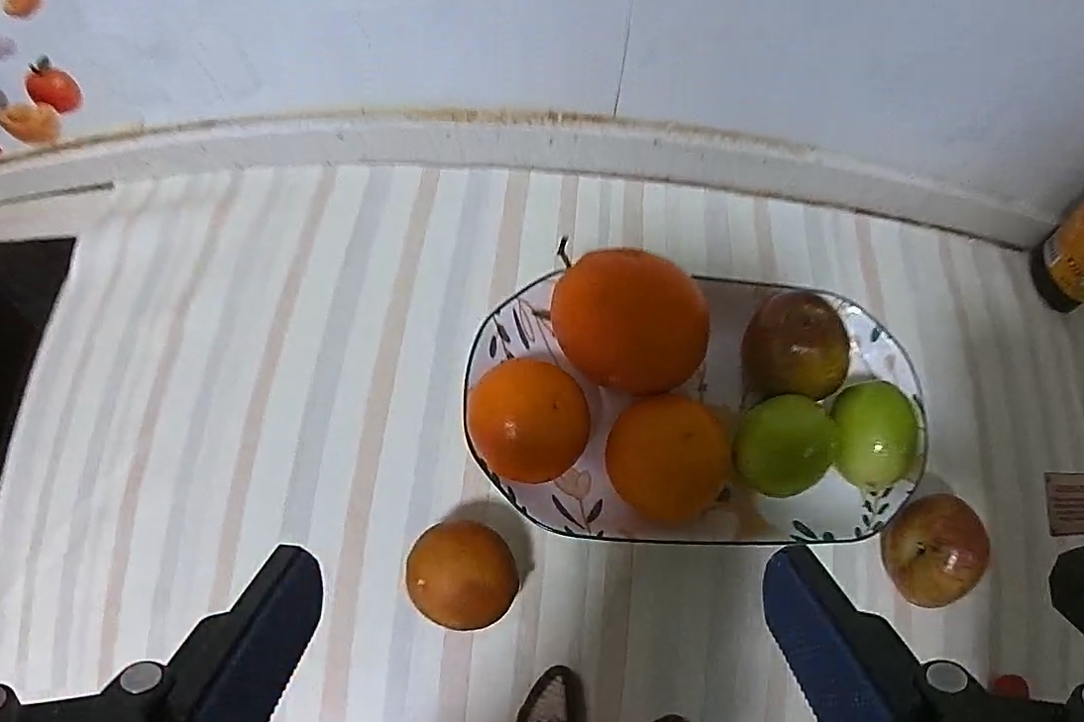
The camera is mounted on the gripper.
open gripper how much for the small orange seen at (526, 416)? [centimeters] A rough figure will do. Somewhere near 6 cm.
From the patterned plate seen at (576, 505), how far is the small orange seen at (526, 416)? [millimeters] approx 62 mm
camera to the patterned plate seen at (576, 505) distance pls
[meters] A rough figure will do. Its depth is about 0.31 m.
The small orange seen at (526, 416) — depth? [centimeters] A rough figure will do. Roughly 28 cm.
